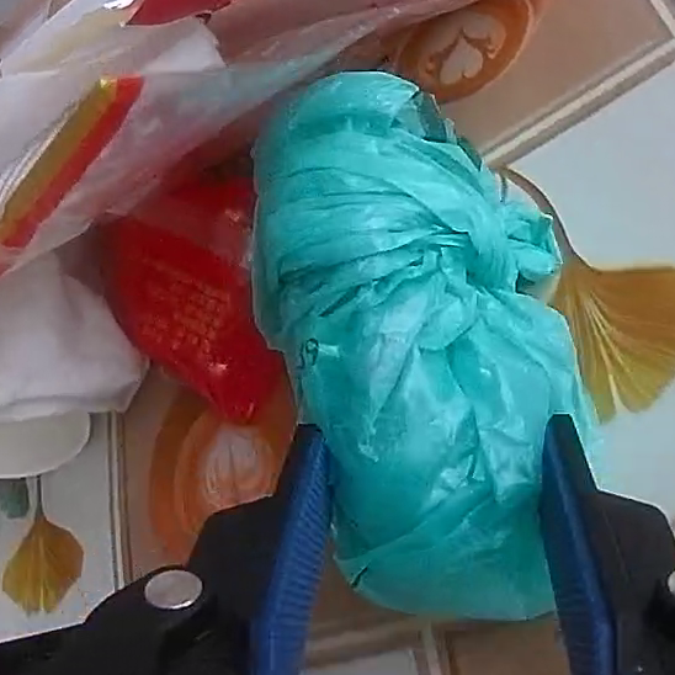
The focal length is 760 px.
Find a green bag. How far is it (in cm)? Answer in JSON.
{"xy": [425, 335], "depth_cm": 11.0}
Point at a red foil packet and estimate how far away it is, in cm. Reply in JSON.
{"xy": [179, 298], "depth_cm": 19.0}
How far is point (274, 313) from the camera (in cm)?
12.2
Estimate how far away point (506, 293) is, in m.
0.125
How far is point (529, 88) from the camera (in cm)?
18.3
